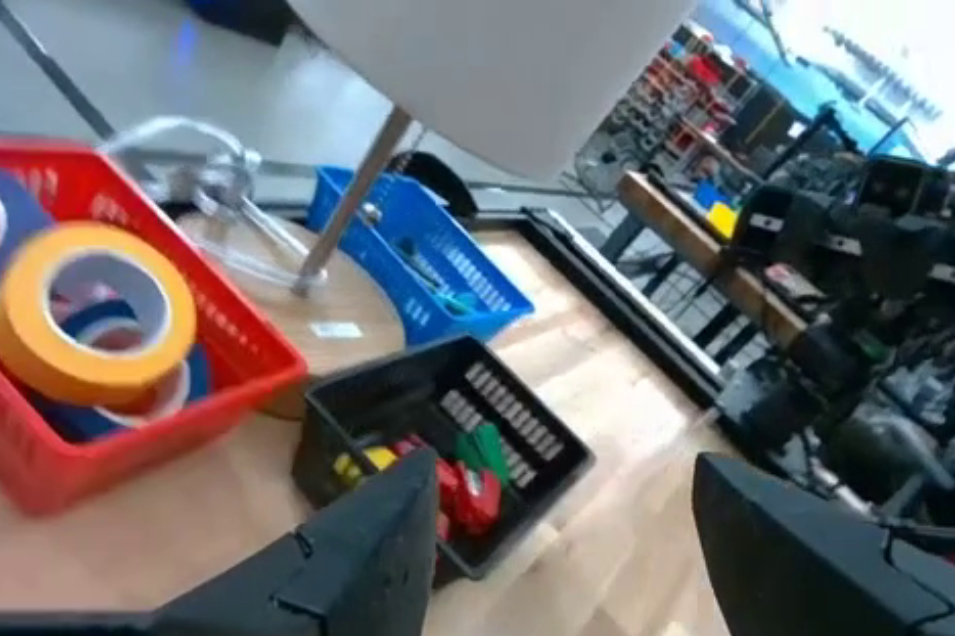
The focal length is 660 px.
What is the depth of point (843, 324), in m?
0.636
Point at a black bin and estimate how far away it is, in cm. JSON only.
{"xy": [440, 389], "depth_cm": 42.3}
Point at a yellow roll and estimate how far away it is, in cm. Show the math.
Location: (80, 254)
Edges: (41, 394), (142, 242)
Size in the image = √((142 − 41)² + (394 − 242)²) = 182 px
Physical size ≈ 6.5 cm
Distance = focal length × physical size / size in the image = 660 × 6.5 / 182 = 23.6 cm
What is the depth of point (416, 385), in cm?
39.6
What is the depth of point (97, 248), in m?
0.237
